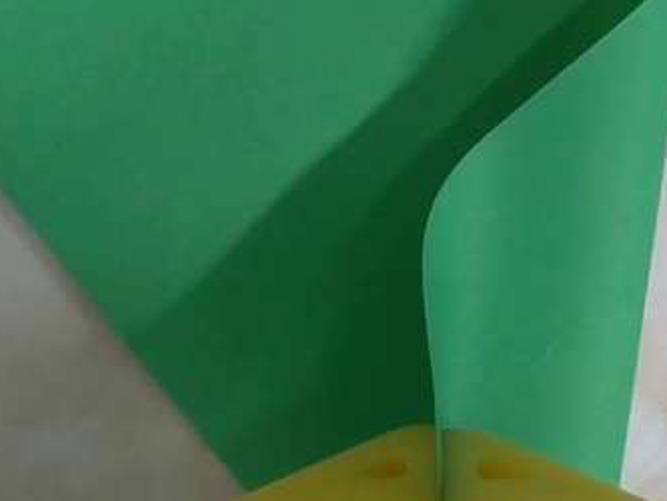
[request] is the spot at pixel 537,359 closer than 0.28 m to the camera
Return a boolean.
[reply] true
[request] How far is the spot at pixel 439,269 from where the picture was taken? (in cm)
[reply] 10.9 cm
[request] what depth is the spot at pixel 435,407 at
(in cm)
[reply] 11.1 cm
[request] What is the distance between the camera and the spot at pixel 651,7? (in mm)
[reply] 113 mm
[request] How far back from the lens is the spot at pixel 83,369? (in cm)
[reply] 10.0 cm
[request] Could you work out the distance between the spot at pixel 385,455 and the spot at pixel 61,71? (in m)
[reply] 0.057 m
